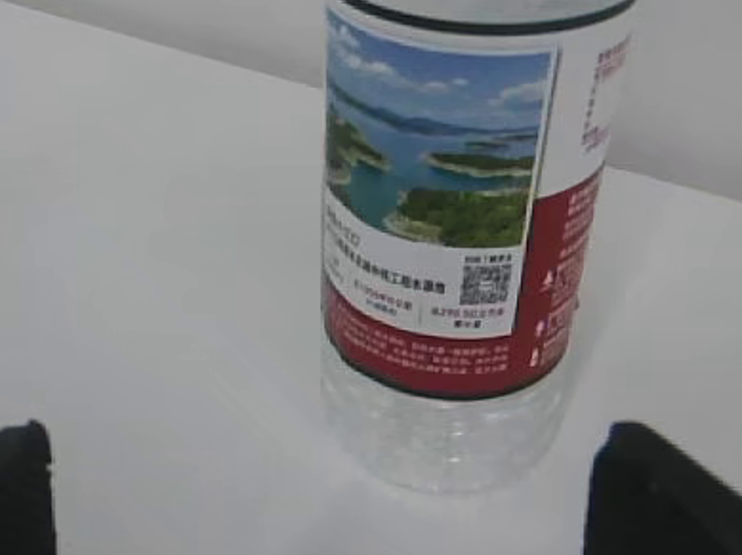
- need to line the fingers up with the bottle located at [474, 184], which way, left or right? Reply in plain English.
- The bottle located at [474, 184]? right.
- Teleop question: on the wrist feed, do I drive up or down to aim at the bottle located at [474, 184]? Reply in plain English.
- Go up.
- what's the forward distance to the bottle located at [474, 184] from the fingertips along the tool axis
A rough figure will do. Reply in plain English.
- Around 71 mm forward.
